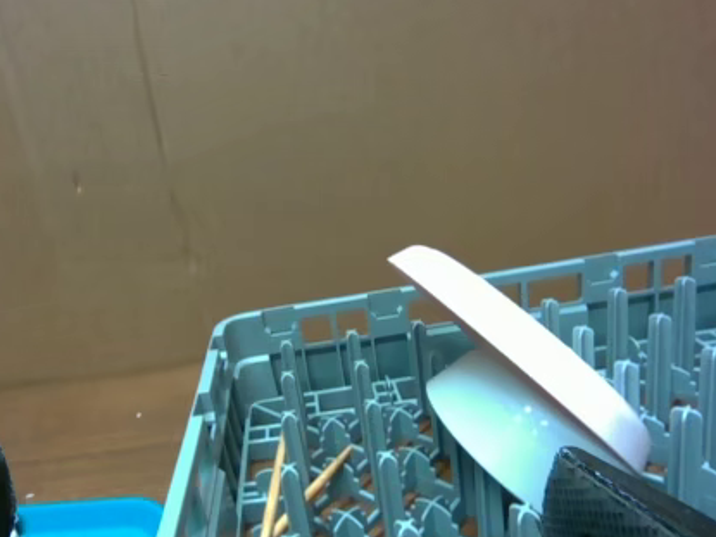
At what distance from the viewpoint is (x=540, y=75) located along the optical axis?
573 mm

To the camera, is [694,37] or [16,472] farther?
[694,37]

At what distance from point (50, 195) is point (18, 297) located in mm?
132

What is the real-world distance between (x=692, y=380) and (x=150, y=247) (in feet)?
1.67

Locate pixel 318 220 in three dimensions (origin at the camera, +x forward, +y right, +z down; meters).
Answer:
(0.597, -0.043, -0.051)

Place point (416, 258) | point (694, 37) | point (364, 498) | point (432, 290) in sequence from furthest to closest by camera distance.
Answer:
point (694, 37) > point (364, 498) > point (416, 258) > point (432, 290)

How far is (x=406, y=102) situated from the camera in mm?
568

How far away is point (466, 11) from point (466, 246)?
9.10 inches

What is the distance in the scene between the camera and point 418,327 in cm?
45.2

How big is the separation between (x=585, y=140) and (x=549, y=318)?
21.7 centimetres

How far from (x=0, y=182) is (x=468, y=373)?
1.715 feet

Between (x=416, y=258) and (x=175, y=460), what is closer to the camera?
(x=416, y=258)

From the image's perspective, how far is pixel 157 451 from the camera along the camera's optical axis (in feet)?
1.56

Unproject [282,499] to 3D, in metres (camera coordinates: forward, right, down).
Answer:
(0.326, -0.045, 0.136)

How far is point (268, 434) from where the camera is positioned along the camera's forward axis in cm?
45.8

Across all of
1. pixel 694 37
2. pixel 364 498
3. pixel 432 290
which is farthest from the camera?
pixel 694 37

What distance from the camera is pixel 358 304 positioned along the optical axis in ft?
1.61

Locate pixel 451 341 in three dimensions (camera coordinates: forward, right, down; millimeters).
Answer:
(502, 79, 63)

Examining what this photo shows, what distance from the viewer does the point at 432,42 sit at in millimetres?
553

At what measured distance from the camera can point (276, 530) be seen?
0.977ft

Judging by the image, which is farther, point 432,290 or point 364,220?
point 364,220

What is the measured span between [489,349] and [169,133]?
1.357 feet

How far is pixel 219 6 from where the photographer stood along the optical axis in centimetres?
52.3
